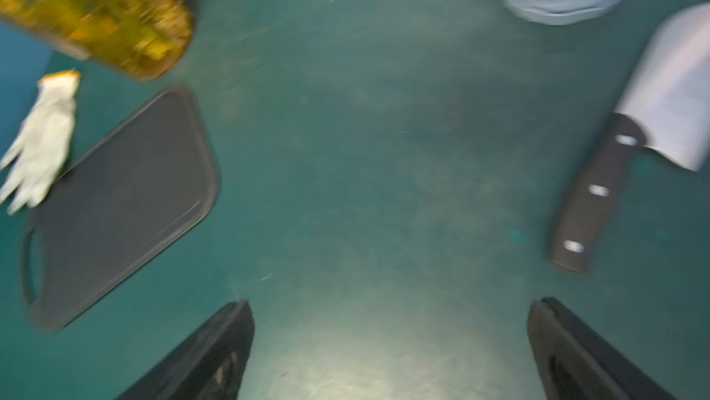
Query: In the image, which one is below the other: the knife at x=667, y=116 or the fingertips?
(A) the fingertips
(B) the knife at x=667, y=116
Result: A
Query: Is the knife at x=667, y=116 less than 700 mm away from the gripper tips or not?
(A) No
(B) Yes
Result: B
